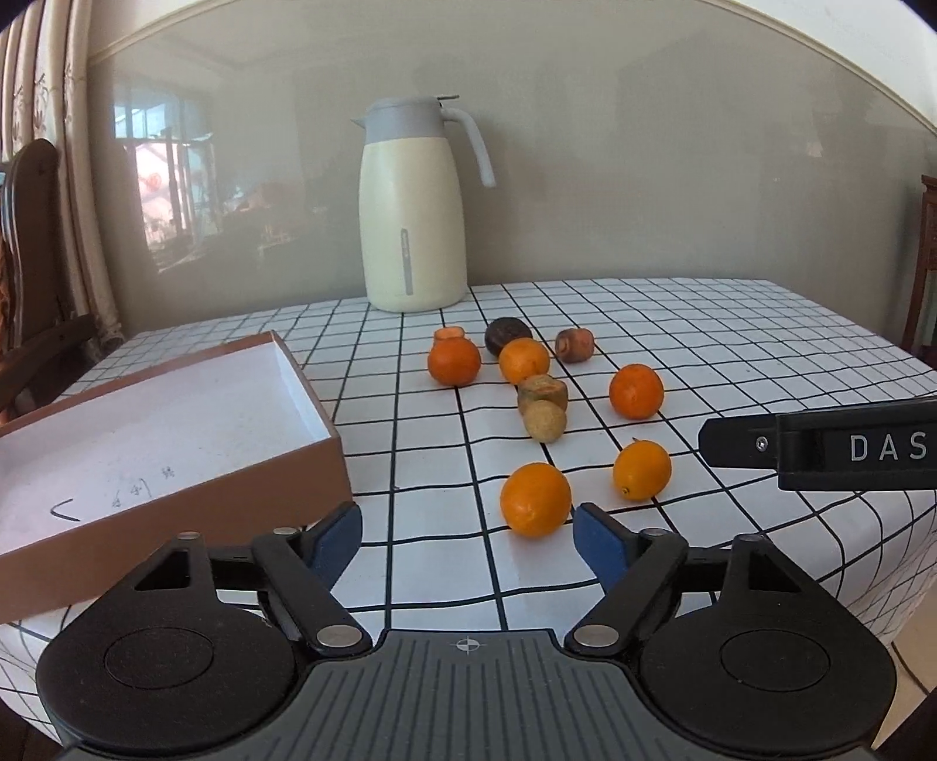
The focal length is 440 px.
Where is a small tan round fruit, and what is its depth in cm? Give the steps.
Pixel: (544, 421)
Edge pixels: (526, 411), (563, 433)
Apparent size = √((563 - 526)² + (433 - 411)²) = 43 px
Real size ≈ 2.6 cm
Distance from the camera = focal length × real size / apparent size = 440 × 2.6 / 43 = 26.6 cm
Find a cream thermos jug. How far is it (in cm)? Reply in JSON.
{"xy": [411, 220], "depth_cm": 46.6}
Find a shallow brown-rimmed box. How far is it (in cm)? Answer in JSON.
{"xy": [219, 442], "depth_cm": 28.0}
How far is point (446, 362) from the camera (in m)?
0.333
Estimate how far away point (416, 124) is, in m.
0.424
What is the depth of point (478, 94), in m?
0.516
